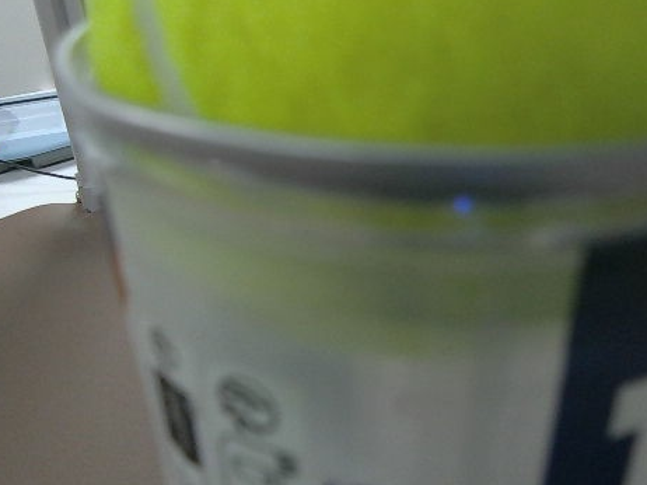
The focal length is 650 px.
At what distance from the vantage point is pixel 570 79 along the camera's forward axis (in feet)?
0.37

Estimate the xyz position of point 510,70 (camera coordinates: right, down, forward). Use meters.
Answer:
(0.032, -0.030, 0.111)

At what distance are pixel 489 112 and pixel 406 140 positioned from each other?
0.01 m

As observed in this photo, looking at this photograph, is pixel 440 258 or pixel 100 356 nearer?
pixel 440 258

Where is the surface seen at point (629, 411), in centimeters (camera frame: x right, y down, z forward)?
(7.1, 3.9, 15.0)

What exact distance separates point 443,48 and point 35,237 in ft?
1.51

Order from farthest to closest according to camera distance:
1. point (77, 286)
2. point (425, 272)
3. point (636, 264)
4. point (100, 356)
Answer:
point (77, 286), point (100, 356), point (636, 264), point (425, 272)

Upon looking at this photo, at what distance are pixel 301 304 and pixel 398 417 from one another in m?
0.03

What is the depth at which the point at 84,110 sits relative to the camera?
15.3 centimetres

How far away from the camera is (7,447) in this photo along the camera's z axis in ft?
1.09

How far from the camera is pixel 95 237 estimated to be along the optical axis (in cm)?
49.8

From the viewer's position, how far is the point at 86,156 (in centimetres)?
47.6

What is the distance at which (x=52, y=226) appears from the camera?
51.3 centimetres

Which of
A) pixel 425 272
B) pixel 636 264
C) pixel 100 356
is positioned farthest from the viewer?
pixel 100 356

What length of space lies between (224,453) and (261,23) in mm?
82

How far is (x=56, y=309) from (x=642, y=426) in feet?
1.21

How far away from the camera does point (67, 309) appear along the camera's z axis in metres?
0.43

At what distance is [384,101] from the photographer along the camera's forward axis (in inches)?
4.45

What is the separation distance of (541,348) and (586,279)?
0.02m

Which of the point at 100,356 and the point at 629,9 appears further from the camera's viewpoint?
the point at 100,356

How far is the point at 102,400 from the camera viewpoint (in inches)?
14.05

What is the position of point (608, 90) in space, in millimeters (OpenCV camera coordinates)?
(53, -28, 118)
